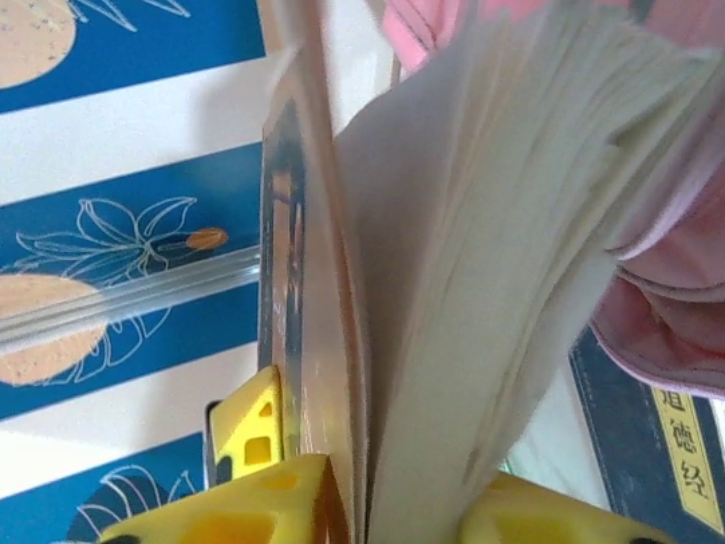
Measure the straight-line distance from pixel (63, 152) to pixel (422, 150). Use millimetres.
Straight line: 581 mm.
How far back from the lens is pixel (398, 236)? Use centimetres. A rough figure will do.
Roughly 8 cm from the viewpoint.
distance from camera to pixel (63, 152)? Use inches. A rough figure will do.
I'd estimate 22 in.
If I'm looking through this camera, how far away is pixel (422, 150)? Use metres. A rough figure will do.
Close to 0.08 m.
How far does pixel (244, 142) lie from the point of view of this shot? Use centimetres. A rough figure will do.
The depth is 63 cm.
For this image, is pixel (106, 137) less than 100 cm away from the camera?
Yes
